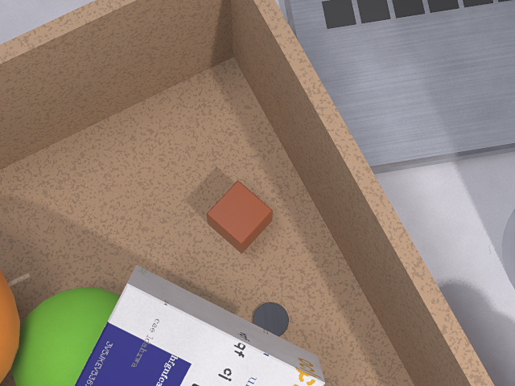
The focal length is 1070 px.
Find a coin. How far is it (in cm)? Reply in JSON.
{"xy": [271, 318], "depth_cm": 54.8}
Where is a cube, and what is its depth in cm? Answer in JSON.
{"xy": [240, 216], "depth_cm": 53.9}
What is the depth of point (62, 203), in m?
0.565
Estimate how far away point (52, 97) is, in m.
0.518
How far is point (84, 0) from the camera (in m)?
0.598
